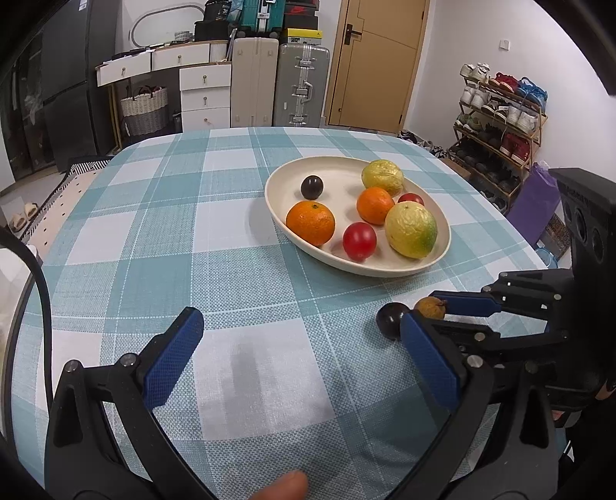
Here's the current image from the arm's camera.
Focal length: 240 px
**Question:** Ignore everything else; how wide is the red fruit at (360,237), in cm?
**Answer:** 3.3 cm

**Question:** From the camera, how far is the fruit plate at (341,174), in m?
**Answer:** 0.344 m

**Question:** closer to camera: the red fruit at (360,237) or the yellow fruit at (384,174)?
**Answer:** the red fruit

